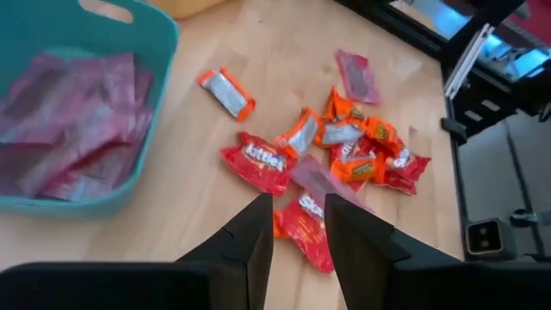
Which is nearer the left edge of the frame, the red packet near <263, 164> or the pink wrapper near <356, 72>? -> the red packet
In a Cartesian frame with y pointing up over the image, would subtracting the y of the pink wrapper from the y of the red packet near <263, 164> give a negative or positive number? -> negative
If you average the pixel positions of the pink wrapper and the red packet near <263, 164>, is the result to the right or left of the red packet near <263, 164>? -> right
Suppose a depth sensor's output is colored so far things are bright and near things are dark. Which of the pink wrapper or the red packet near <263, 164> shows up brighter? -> the pink wrapper
